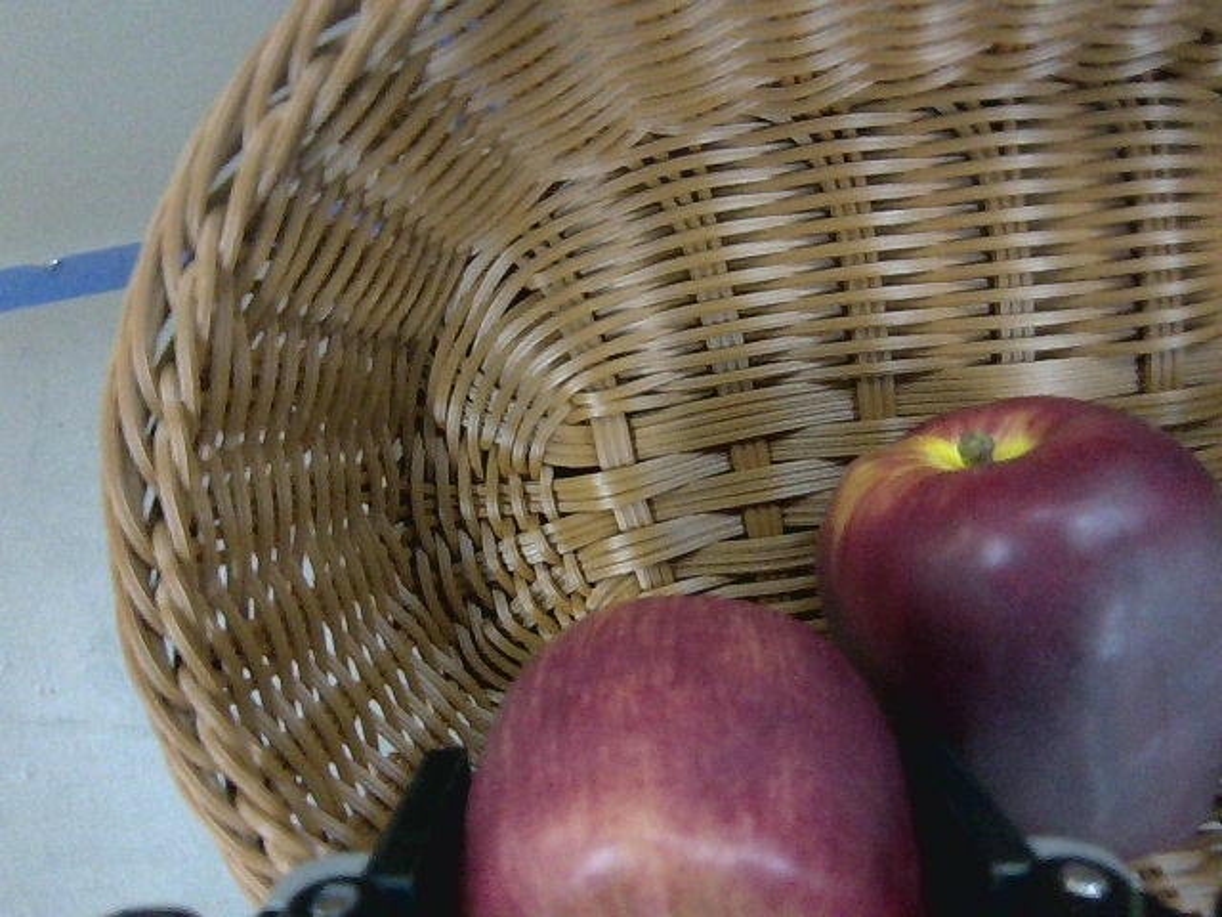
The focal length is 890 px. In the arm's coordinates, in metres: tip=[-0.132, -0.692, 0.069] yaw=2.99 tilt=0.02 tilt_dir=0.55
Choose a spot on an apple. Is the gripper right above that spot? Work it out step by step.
Apple: at (690, 759)
Going straight down, the gripper lands at: (668, 661)
Gap right in the picture ≈ 0.000 m
Gap up in the picture ≈ 0.019 m (measured in the arm's xy plane; from this camera angle, the point appears below the landing spot)
Picture right, in the arm's axes = (cos(yaw), sin(yaw)) = (cos(2.99), sin(2.99)) = (-0.989, 0.151)
Picture up, in the arm's axes = (-sin(yaw), cos(yaw)) = (-0.151, -0.989)
Move = gap right * picture right + gap up * picture up = 0.000 * (-0.989, 0.151) + 0.019 * (-0.151, -0.989) = (-0.003, -0.019) m
New position = tip + move = (-0.132, -0.692) + (-0.003, -0.019) = (-0.135, -0.711) m
Length of the move = sqrt((-0.003)^2 + (-0.019)^2) = 0.019 m
Lined up (within 0.02 m)? 0.019 < 0.02, so yes
